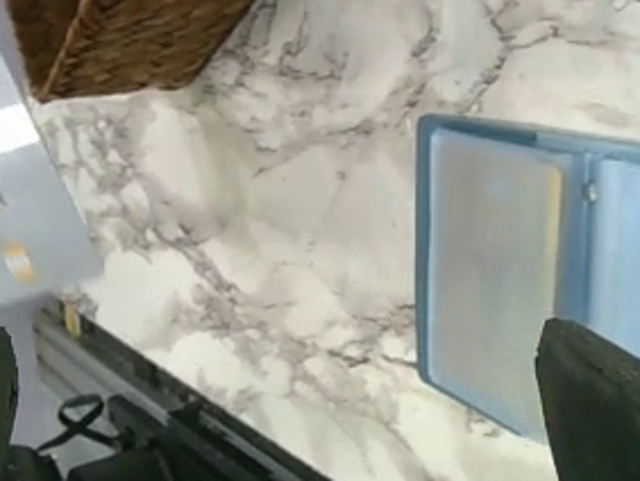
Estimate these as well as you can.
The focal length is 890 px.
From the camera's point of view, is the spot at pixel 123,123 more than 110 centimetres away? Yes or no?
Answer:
No.
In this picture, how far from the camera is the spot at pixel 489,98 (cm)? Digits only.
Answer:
29.6
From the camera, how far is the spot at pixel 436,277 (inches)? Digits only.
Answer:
12.6
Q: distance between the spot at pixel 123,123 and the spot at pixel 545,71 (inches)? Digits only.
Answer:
13.6
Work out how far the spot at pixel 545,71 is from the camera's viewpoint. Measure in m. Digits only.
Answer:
0.274
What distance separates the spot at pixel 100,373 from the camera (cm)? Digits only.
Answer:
70.0
